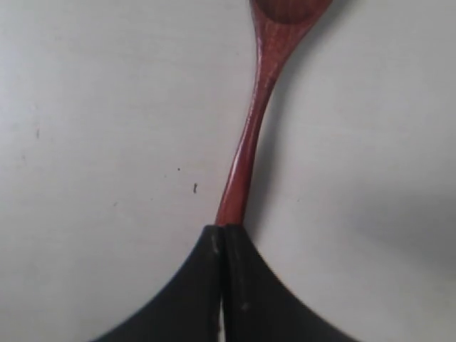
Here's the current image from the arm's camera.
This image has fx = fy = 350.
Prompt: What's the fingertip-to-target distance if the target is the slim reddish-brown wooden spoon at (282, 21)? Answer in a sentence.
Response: The Euclidean distance from the gripper fingertips to the slim reddish-brown wooden spoon at (282, 21) is 9.9 cm.

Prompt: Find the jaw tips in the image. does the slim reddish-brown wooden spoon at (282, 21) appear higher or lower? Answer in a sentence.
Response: In the image, the slim reddish-brown wooden spoon at (282, 21) appears higher than the jaw tips.

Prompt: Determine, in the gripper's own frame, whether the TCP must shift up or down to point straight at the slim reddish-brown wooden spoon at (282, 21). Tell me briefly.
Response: Go up.

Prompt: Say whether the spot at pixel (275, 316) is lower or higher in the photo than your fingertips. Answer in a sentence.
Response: The spot at pixel (275, 316) is lower in the photo.

